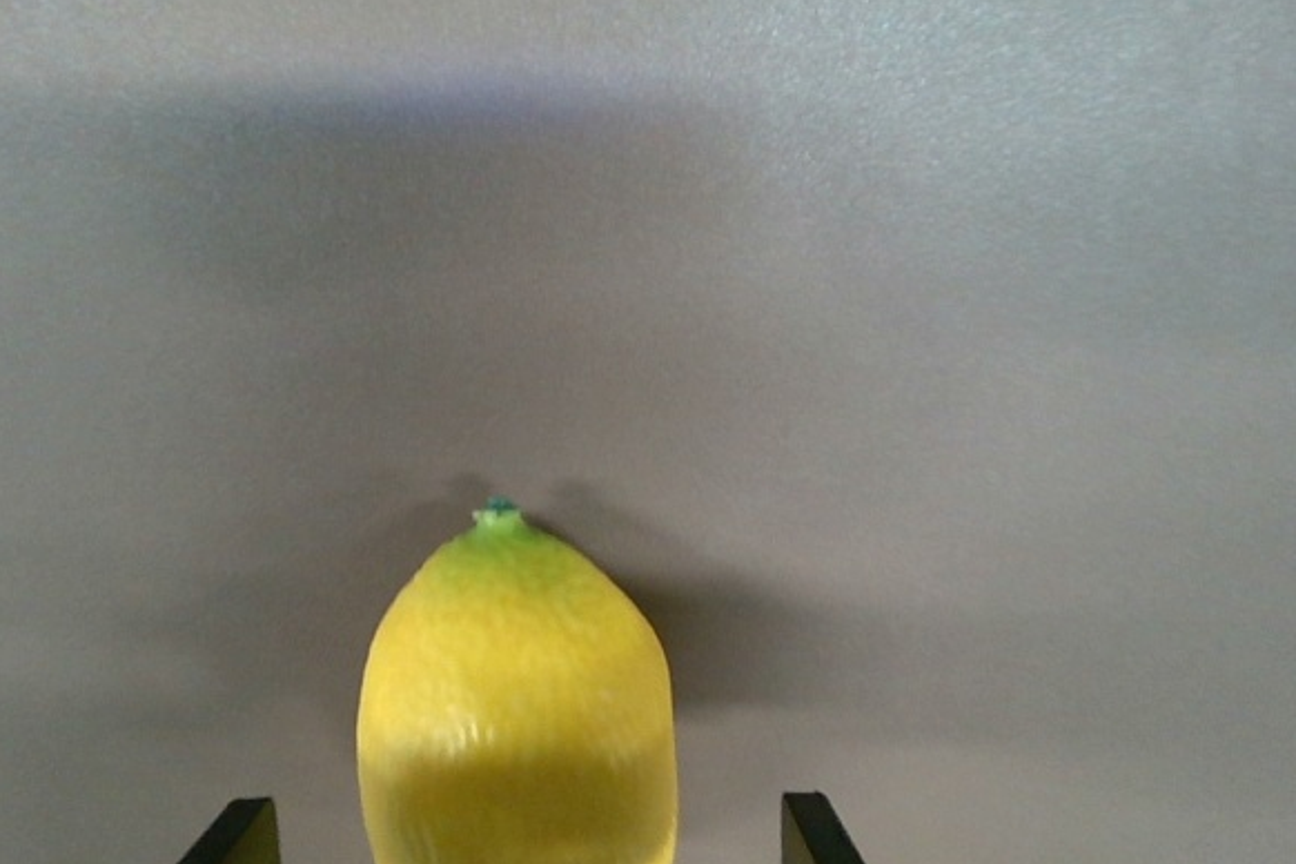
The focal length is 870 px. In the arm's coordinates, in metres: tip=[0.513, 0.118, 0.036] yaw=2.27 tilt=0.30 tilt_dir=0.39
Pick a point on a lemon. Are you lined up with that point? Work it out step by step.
Lemon: at (517, 747)
Going straight down, the gripper lands at: (532, 807)
Offset right in the image ≈ -0.001 m
Offset up in the image ≈ 0.023 m
Image right, in the arm's axes = (cos(yaw), sin(yaw)) = (cos(2.27), sin(2.27)) = (-0.644, 0.765)
Image up, in the arm's axes = (-sin(yaw), cos(yaw)) = (-0.765, -0.644)
Move = offset right × image right + offset up × image up = -0.001 × (-0.644, 0.765) + 0.023 × (-0.765, -0.644) = (-0.017, -0.016) m
New position = tip + move = (0.513, 0.118) + (-0.017, -0.016) = (0.496, 0.102) m
Length of the move = √((-0.017)² + (-0.016)²) = 0.023 m
Lined up (within 0.02 m)? 0.023 ≥ 0.02, so no
